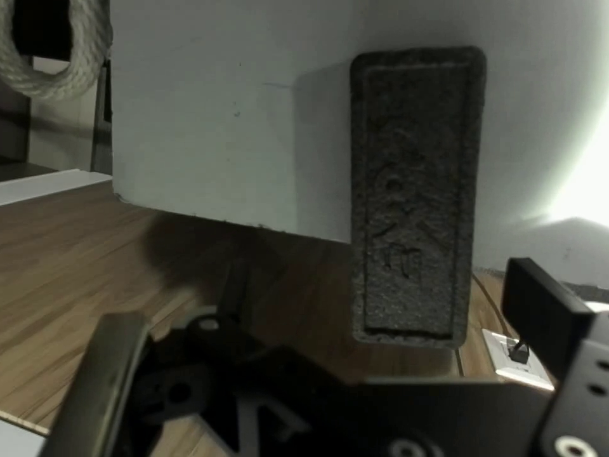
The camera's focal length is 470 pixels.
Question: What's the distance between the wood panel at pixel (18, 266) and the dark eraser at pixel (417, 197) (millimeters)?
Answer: Around 725 millimeters.

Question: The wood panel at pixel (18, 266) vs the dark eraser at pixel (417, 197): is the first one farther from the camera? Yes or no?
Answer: yes

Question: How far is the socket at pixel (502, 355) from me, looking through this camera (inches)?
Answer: Its depth is about 29.9 inches.

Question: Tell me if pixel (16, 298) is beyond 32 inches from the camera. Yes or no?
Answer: no

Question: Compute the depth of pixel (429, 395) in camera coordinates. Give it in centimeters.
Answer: Pixel (429, 395) sits about 9.2 centimeters away.

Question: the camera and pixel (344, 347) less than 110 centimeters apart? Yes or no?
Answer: yes

